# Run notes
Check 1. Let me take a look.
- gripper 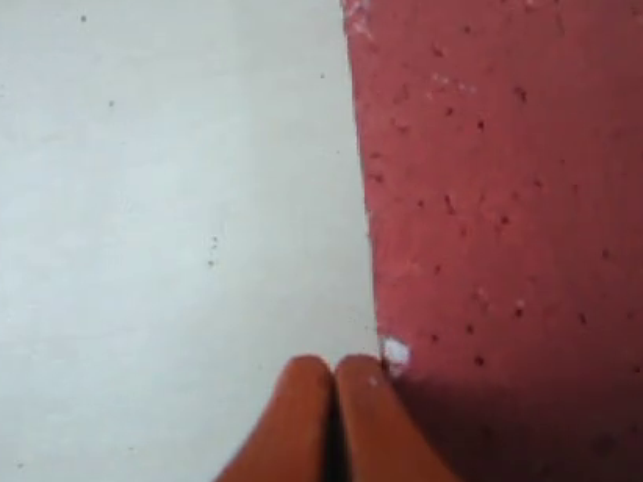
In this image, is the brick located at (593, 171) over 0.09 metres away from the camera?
Yes.

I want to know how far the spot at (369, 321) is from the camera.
0.176 metres.

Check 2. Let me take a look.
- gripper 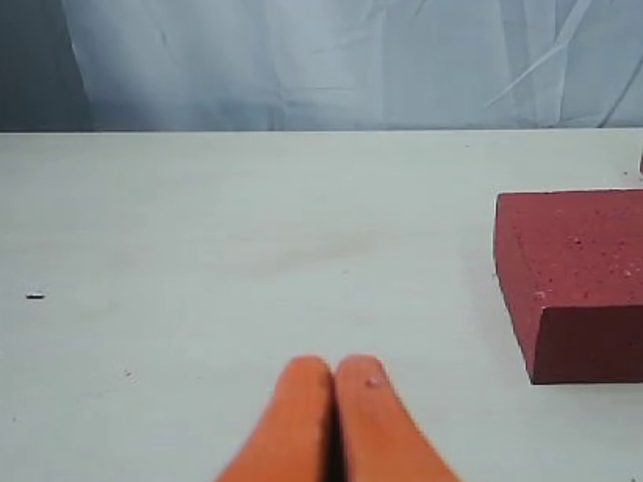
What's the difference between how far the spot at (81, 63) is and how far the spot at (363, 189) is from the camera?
0.150 metres.

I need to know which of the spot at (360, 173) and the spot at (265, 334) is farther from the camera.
The spot at (360, 173).

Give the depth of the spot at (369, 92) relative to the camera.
0.726 metres.

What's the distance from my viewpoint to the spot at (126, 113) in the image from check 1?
0.179 metres.

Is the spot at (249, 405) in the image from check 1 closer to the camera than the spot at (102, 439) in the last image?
Yes.

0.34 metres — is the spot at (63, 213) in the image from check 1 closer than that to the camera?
Yes.

